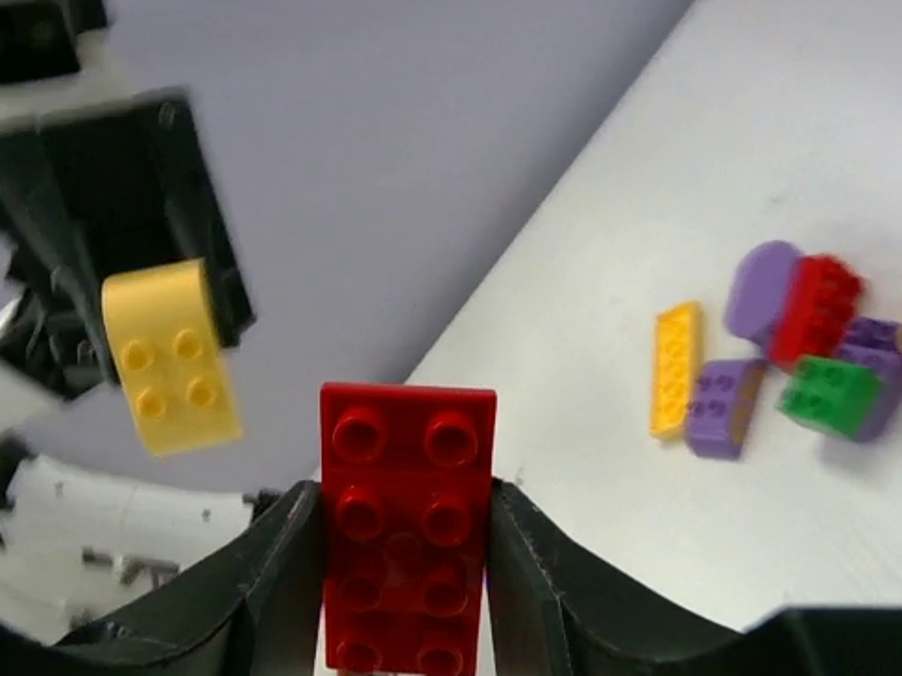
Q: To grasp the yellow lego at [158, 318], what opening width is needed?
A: 1.3 inches.
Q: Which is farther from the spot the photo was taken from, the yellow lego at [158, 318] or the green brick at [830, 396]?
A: The green brick.
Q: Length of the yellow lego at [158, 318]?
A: 2.3 inches.
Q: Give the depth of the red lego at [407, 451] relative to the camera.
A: 5.2 inches.
